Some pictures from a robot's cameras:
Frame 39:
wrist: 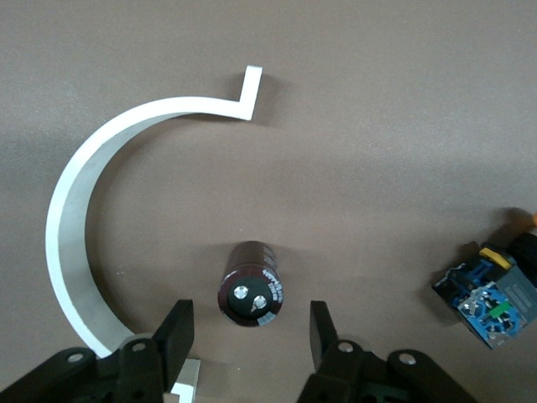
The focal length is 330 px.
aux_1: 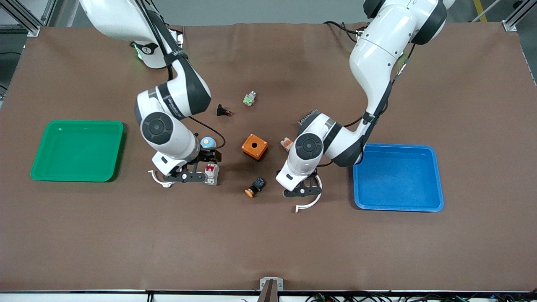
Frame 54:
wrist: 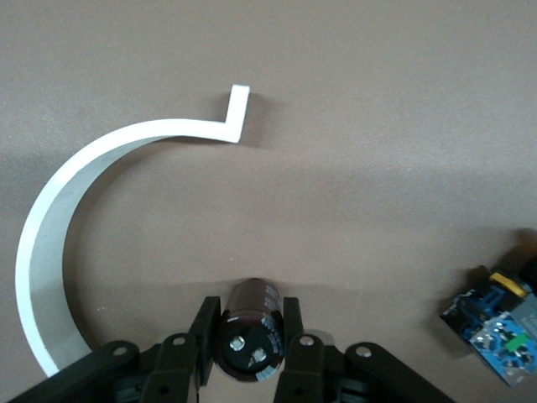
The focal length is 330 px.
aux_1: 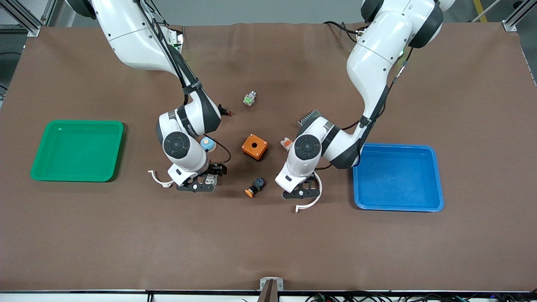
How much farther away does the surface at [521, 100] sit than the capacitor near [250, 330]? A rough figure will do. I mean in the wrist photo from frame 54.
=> About 4 cm.
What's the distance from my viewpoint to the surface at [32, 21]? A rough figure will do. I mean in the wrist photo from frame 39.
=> About 17 cm.
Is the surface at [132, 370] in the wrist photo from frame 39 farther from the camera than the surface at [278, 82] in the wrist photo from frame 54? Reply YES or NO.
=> NO.
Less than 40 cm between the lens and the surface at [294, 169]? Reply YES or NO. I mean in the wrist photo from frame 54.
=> YES.
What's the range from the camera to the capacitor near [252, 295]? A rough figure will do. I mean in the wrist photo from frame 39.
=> About 14 cm.
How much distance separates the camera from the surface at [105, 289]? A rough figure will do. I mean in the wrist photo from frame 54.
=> About 17 cm.
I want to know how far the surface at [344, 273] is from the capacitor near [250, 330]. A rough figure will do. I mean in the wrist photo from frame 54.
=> About 7 cm.
